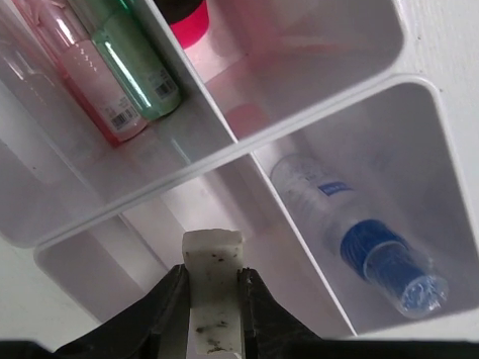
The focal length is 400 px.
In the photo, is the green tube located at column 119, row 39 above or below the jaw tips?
above
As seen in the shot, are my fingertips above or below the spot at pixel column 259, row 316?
above
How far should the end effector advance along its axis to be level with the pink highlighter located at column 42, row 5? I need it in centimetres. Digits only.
10.7
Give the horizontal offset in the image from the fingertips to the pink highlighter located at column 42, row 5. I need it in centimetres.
7.9 to the left
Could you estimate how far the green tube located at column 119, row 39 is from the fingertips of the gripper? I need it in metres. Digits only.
0.118
